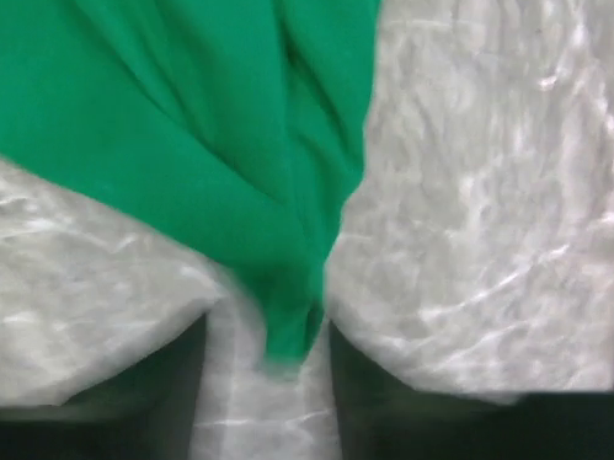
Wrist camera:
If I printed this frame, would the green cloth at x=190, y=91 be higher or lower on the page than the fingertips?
Higher
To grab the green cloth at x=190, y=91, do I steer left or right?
left
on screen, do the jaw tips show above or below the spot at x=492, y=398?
Above
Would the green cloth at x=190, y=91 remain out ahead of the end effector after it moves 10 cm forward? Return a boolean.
False
